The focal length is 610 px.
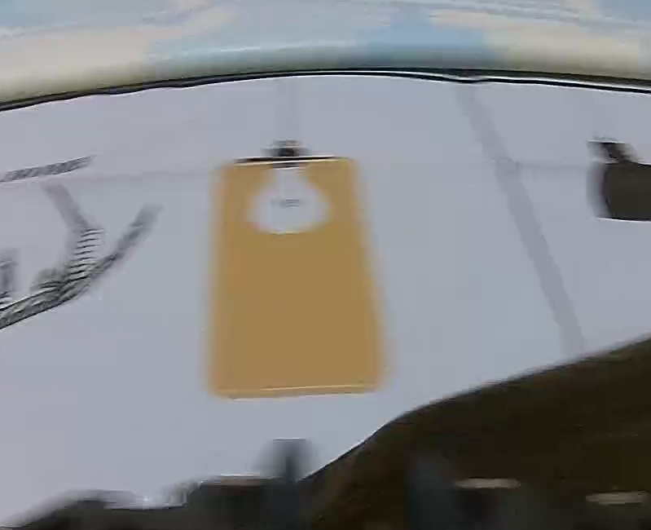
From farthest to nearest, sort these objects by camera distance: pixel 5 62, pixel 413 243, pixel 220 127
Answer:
pixel 5 62 → pixel 220 127 → pixel 413 243

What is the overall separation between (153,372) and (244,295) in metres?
0.05

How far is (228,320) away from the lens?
220 millimetres

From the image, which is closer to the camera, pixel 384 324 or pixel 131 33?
pixel 384 324

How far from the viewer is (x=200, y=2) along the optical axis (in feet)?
1.34

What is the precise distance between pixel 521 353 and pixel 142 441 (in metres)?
0.14

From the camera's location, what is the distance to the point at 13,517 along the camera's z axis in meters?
0.17

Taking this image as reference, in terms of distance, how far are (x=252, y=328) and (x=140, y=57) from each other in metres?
0.21

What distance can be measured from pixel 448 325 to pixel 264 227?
8.7 cm

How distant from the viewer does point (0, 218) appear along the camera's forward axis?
0.26m

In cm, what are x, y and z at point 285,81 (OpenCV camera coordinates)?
(-2.3, -10.4, 33.3)

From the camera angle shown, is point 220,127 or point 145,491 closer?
point 145,491

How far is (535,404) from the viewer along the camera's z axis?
0.558 ft

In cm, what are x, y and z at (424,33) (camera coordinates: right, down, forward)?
(6.2, -15.0, 36.8)

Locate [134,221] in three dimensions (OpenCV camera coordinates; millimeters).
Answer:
(-83, -20, 256)

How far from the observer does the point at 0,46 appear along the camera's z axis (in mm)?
373

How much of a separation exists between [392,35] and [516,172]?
0.14m

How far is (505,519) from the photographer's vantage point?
87mm

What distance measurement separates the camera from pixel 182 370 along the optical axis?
205 mm

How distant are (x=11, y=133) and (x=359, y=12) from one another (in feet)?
0.77

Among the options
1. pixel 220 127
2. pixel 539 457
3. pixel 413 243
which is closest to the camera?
pixel 539 457

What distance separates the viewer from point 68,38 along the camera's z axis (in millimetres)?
374
